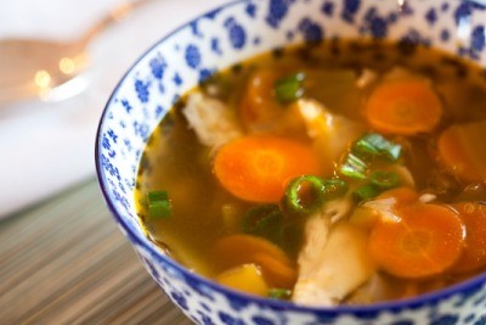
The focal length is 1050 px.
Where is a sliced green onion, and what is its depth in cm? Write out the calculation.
Location: (377, 146)
Edges: (352, 144), (401, 150)
Size in pixels = √((401 − 352)² + (150 − 144)²) = 49 px
True size ≈ 1.3 cm
Distance from the camera = focal length × true size / size in pixels = 1050 × 1.3 / 49 = 27.9 cm
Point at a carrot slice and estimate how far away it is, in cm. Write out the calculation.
Location: (263, 166)
Edges: (214, 172), (318, 160)
Size in pixels = √((318 − 214)² + (172 − 160)²) = 105 px
True size ≈ 2.7 cm
Distance from the camera = focal length × true size / size in pixels = 1050 × 2.7 / 105 = 27.0 cm
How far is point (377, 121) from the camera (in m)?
0.286
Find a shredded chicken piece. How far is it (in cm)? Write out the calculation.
Location: (331, 258)
Edges: (321, 304), (344, 199)
Size in pixels = √((344 − 321)² + (304 − 199)²) = 107 px
True size ≈ 2.5 cm
Distance from the camera = focal length × true size / size in pixels = 1050 × 2.5 / 107 = 24.5 cm
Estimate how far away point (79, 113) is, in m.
0.330
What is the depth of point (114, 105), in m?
0.263
